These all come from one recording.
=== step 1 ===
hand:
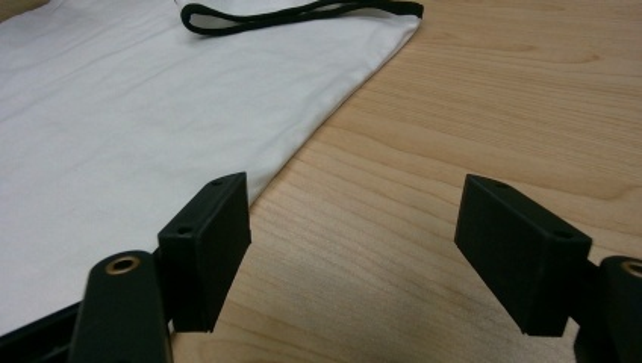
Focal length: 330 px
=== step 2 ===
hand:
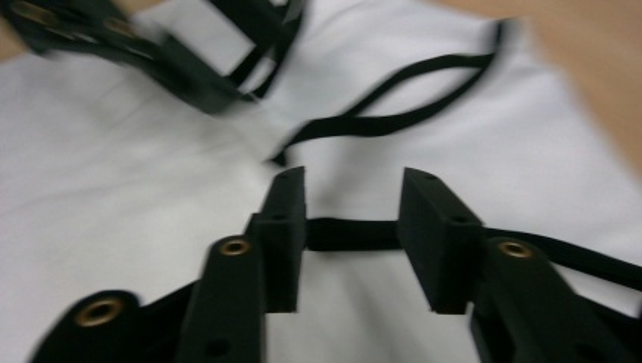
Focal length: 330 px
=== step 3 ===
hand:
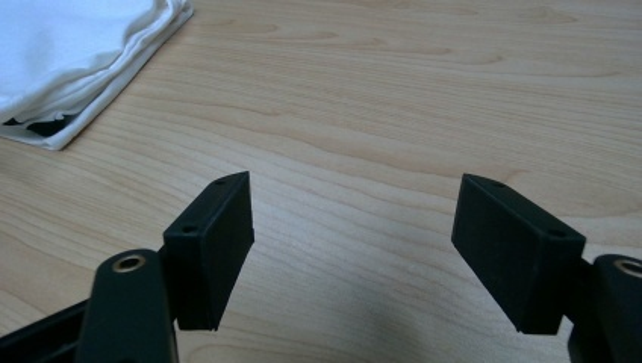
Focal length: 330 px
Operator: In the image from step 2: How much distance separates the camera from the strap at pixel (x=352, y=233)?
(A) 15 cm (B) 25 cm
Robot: A
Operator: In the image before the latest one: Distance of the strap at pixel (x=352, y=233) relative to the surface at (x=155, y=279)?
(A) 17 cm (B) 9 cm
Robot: B
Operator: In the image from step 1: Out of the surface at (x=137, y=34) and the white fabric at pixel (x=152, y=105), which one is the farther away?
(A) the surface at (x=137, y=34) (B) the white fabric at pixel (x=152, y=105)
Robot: A
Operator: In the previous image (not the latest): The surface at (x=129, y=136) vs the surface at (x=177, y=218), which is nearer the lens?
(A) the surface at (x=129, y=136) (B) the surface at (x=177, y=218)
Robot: B
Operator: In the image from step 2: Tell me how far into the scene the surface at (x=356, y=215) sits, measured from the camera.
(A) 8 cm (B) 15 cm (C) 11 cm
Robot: B
